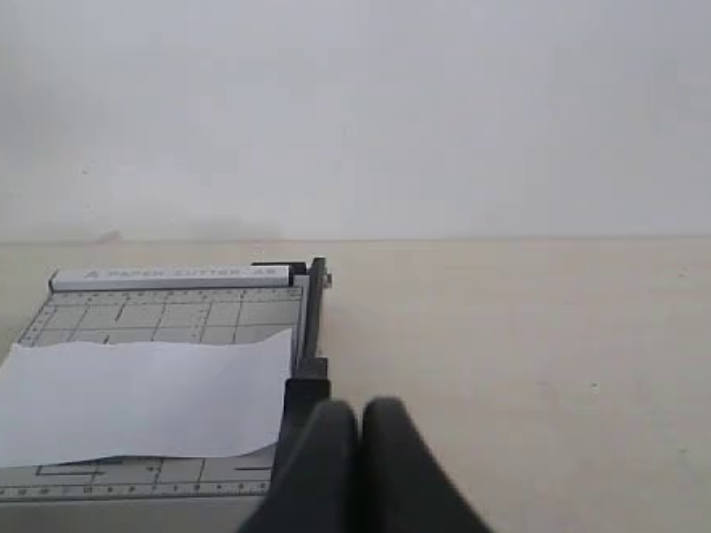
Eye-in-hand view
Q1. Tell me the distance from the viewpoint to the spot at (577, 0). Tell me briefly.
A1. It's roughly 601 millimeters from the lens.

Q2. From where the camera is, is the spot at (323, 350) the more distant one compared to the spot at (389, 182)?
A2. No

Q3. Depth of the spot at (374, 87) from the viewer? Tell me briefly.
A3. Roughly 638 millimeters.

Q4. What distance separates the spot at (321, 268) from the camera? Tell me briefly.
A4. Somewhere near 570 millimeters.

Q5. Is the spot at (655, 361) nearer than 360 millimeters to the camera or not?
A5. No

